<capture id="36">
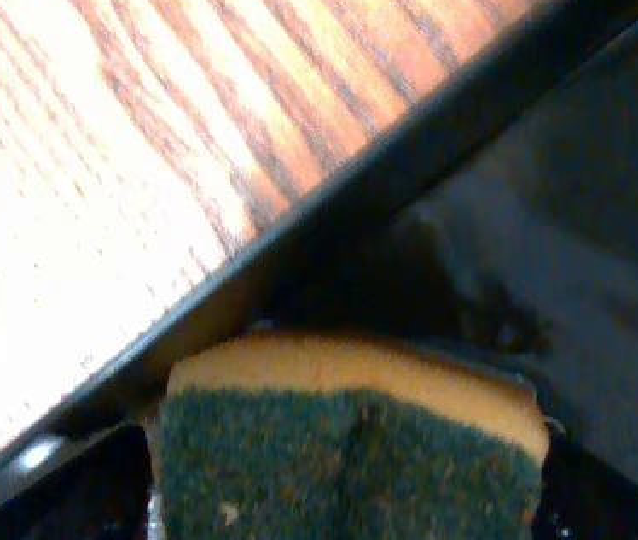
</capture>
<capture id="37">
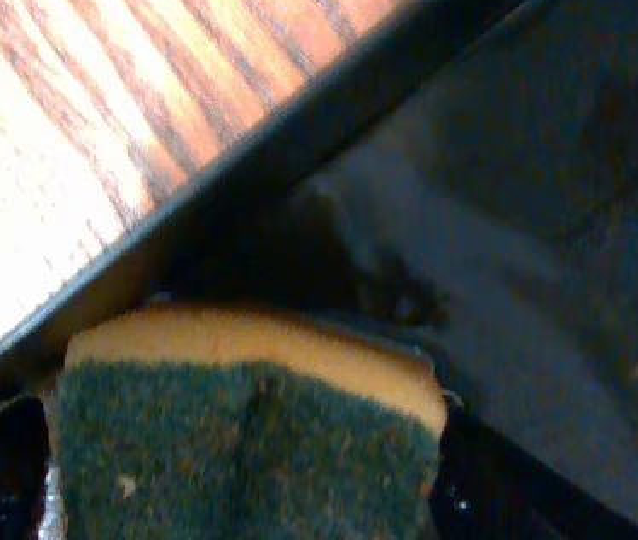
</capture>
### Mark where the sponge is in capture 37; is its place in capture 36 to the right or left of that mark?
Right

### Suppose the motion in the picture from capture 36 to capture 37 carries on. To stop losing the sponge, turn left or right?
Left

